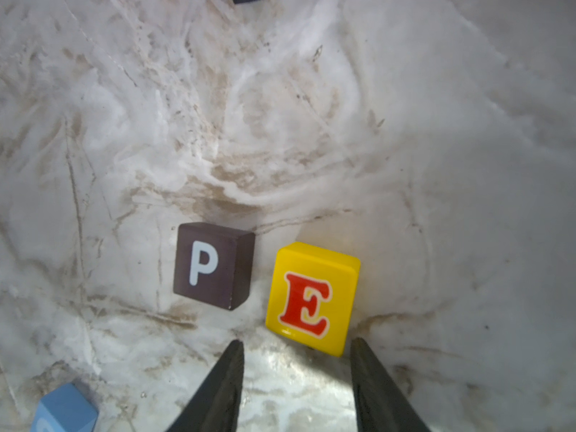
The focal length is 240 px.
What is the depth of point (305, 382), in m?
0.104
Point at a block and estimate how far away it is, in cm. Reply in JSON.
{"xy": [315, 273], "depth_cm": 8.2}
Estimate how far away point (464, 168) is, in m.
0.084
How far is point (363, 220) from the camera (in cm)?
9.5
